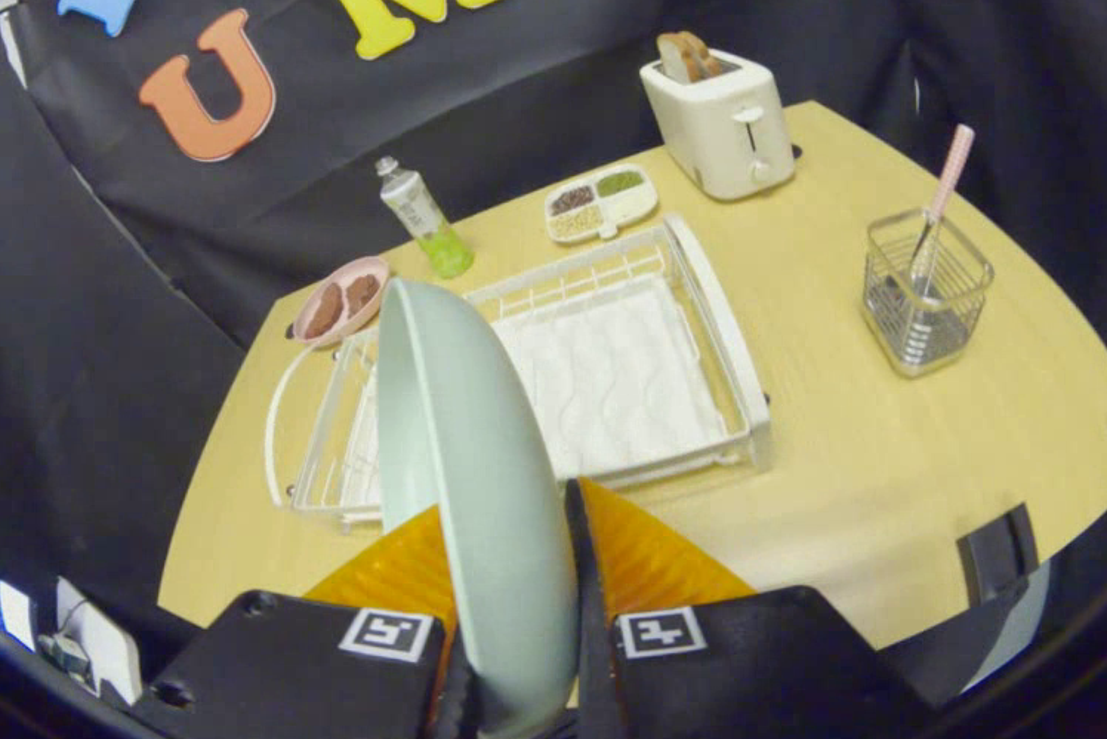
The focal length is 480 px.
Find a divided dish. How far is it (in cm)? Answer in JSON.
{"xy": [600, 202], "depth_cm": 69.5}
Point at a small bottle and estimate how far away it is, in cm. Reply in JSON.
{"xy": [424, 216], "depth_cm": 65.1}
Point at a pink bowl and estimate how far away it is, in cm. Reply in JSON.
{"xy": [341, 299], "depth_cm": 79.6}
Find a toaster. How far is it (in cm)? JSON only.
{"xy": [721, 125], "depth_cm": 49.0}
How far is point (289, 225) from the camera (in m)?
0.905
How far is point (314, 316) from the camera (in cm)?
78.3
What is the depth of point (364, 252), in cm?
97.2
